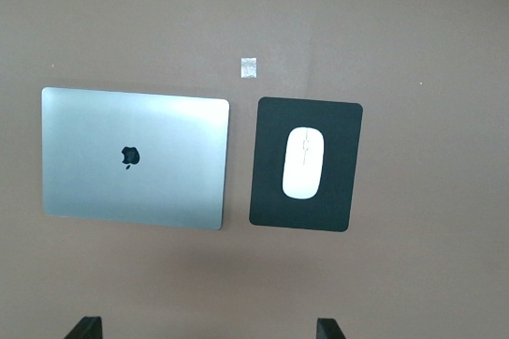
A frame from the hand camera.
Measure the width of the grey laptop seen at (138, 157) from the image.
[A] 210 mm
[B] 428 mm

A

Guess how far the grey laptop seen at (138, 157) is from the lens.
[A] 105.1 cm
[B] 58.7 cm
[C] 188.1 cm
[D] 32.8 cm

B

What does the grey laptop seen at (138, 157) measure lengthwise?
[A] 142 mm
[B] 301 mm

B

